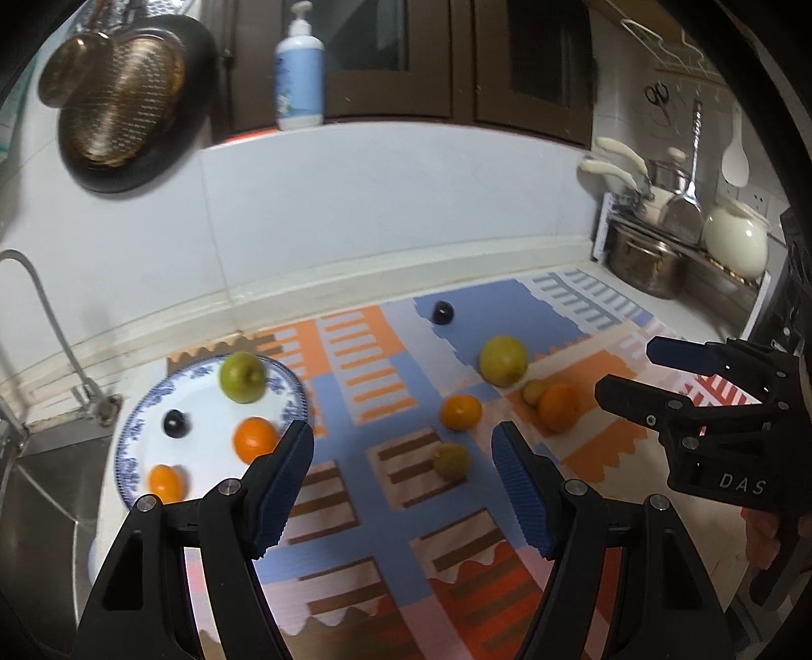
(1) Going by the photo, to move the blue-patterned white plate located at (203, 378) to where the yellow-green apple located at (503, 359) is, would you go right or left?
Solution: right
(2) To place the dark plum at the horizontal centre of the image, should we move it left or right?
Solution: right
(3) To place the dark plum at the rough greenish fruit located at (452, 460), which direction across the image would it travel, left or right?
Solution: right
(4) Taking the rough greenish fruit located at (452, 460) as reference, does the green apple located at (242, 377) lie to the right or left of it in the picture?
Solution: left
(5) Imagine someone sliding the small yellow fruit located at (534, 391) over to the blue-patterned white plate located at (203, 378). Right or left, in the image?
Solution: left
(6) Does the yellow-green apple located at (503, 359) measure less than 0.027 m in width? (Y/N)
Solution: N
